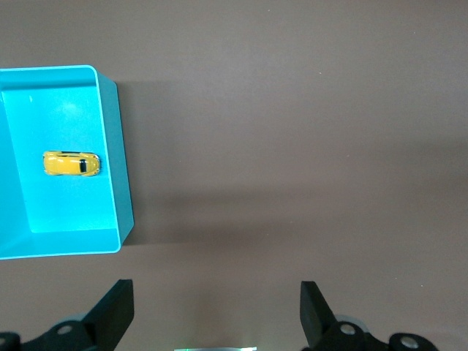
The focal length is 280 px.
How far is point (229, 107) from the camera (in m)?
0.56
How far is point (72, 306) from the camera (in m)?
0.64
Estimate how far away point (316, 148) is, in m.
0.58
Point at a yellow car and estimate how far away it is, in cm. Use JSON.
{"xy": [59, 162], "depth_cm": 55.3}
